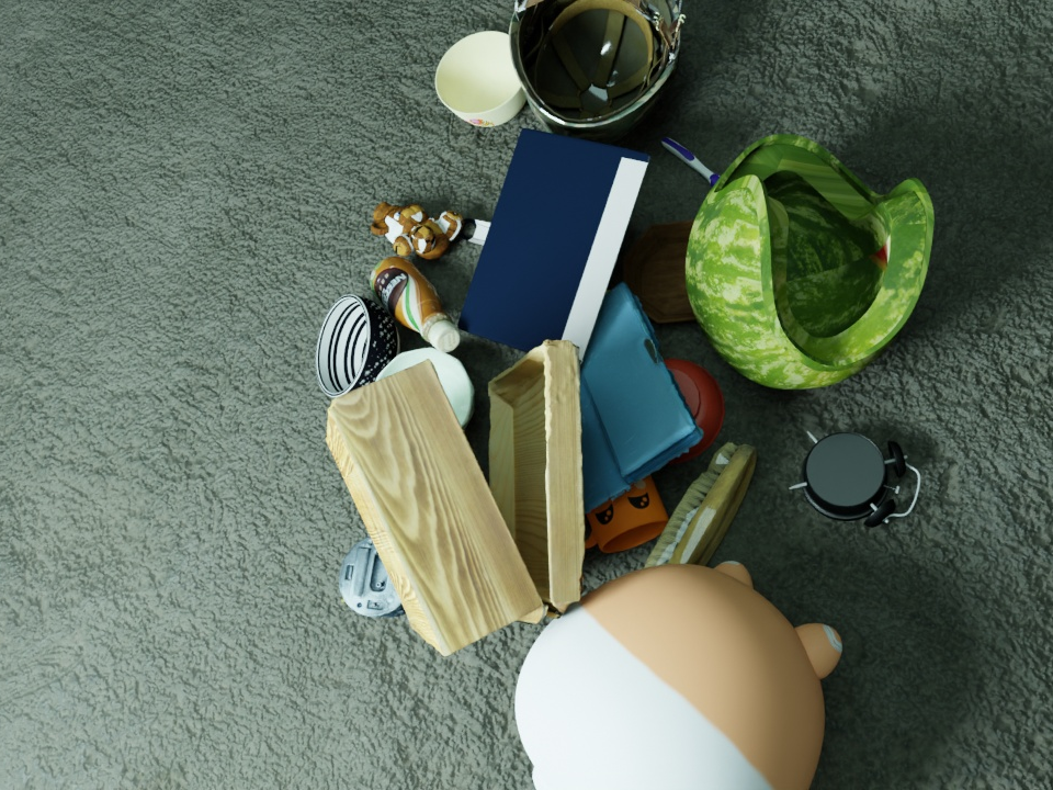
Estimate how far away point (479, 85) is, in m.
1.217
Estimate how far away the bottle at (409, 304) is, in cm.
116.1
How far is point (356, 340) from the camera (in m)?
1.142
